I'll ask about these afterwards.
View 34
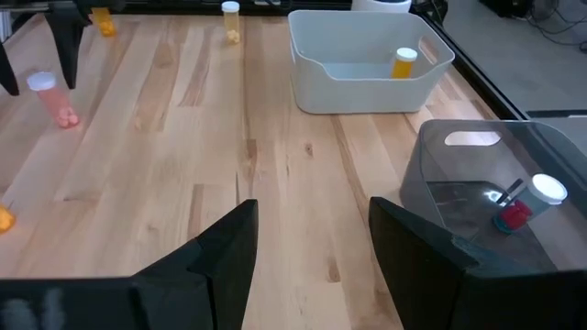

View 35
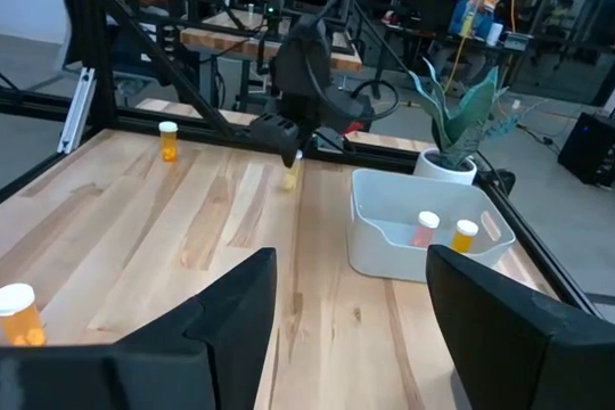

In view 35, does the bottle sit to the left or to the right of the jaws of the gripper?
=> right
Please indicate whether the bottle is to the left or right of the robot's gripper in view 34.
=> left
